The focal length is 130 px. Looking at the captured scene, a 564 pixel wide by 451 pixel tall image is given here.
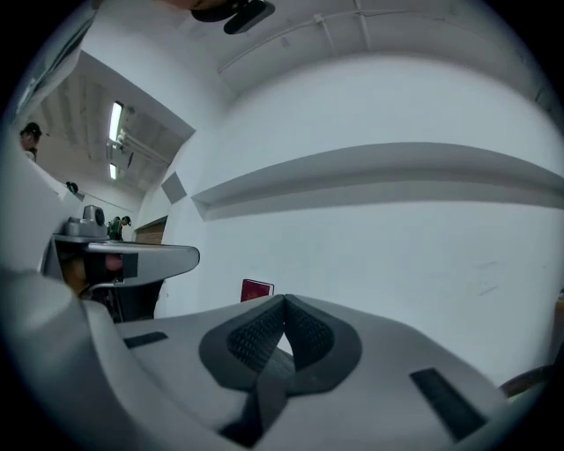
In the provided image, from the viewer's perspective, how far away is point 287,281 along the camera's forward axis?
21.76 inches

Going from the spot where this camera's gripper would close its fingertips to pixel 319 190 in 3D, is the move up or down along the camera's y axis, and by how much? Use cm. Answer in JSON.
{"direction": "up", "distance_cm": 22.2}

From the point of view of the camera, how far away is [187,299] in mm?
783

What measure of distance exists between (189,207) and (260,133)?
2.423 feet

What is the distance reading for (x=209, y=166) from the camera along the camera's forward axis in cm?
88.0

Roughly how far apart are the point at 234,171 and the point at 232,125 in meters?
0.65

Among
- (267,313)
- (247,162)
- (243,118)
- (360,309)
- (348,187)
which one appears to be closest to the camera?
(267,313)

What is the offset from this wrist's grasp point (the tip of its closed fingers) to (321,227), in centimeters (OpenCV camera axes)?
(16.5, -5.0, 44.2)

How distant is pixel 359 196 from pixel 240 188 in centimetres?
63.0

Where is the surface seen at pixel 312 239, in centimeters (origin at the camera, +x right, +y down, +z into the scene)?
(12.2, 5.2, 55.4)

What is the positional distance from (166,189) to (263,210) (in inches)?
39.91

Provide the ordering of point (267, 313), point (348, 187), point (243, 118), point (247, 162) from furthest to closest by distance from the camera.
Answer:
1. point (243, 118)
2. point (247, 162)
3. point (348, 187)
4. point (267, 313)

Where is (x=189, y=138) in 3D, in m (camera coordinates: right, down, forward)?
(-0.905, -0.854, 0.988)

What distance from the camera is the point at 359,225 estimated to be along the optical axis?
477mm

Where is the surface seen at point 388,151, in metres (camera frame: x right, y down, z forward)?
(0.386, -0.278, 0.378)

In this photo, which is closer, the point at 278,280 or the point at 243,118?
the point at 278,280

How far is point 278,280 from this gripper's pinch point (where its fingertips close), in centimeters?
50.2

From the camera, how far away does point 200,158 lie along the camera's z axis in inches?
37.87

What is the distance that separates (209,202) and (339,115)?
102.7cm

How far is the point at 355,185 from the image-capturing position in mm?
521

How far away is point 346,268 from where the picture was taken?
461mm

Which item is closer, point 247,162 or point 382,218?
point 382,218

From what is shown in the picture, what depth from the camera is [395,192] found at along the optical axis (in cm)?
43.5

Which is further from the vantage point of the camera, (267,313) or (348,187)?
(348,187)

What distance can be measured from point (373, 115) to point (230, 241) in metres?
0.97

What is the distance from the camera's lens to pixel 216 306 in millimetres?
708

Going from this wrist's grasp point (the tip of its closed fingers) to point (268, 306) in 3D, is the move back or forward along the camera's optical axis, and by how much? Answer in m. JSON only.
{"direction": "back", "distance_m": 0.024}
